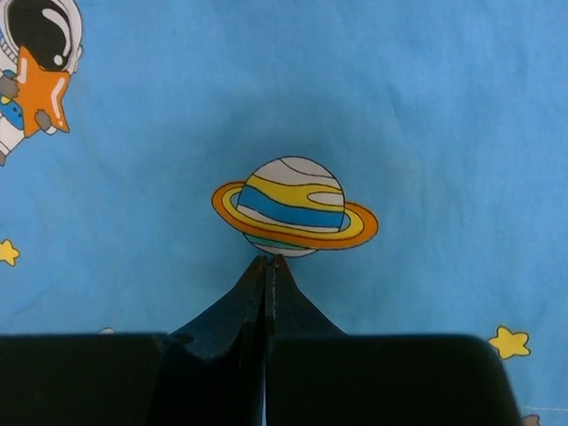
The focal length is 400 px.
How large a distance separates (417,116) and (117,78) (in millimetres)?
106

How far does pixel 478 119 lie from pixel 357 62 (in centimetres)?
4.1

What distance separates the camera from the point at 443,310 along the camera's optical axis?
14.0cm

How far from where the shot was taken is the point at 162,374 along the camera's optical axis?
33 millimetres

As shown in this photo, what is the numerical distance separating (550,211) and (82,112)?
0.166m

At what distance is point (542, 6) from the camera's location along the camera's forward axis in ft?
0.362

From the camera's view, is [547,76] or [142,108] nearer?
[547,76]

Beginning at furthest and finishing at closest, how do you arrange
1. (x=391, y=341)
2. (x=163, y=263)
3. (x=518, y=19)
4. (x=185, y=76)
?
(x=163, y=263) → (x=185, y=76) → (x=518, y=19) → (x=391, y=341)

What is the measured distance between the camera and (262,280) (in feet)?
0.373

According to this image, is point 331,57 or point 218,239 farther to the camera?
point 218,239

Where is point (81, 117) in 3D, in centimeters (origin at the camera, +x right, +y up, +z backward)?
(-7.7, 3.6, -15.0)

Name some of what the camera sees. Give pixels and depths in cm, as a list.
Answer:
- mat (413, 89): 12.3 cm

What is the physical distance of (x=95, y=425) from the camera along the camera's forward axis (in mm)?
29

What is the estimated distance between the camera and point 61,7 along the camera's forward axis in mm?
139

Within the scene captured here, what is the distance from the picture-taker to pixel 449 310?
0.458 feet

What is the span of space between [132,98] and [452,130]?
4.38 inches

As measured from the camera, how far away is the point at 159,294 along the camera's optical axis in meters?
0.165

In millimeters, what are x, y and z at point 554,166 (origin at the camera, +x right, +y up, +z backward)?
(83, 14, -120)
